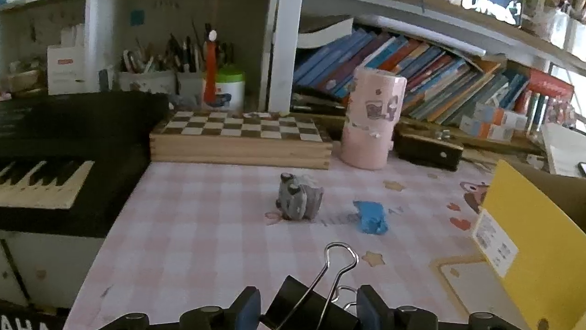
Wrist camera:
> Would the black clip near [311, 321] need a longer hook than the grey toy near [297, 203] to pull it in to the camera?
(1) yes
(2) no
(2)
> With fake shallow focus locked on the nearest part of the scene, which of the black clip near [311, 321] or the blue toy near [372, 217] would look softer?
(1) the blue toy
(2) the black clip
(1)
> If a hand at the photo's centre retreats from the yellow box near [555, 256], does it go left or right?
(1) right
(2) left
(2)
